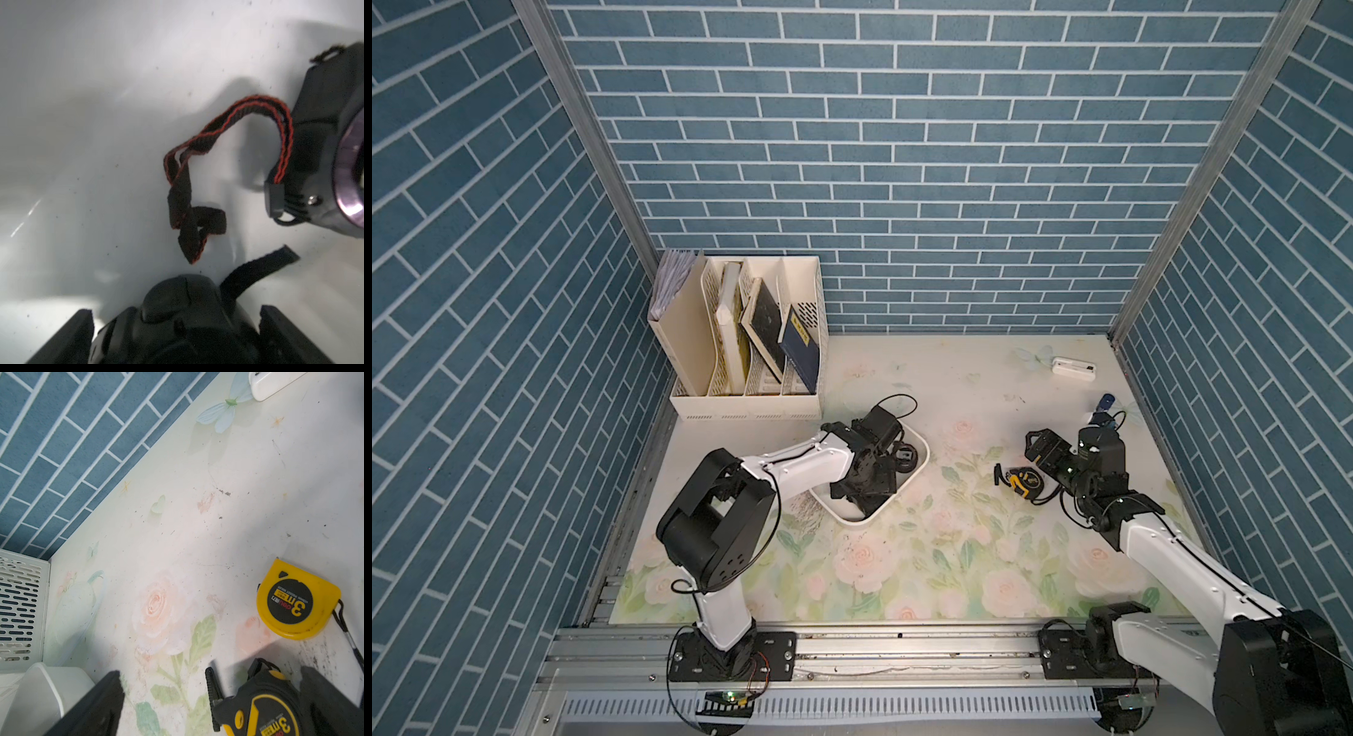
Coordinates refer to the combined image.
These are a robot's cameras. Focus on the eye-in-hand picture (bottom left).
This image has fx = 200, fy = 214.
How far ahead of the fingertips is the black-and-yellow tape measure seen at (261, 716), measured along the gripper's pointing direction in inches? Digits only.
0.9
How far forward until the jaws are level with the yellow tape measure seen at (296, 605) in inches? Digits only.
2.7
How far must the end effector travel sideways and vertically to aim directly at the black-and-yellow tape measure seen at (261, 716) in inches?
1.6 right, then 2.8 down
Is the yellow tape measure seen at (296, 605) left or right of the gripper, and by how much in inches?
2.8 right
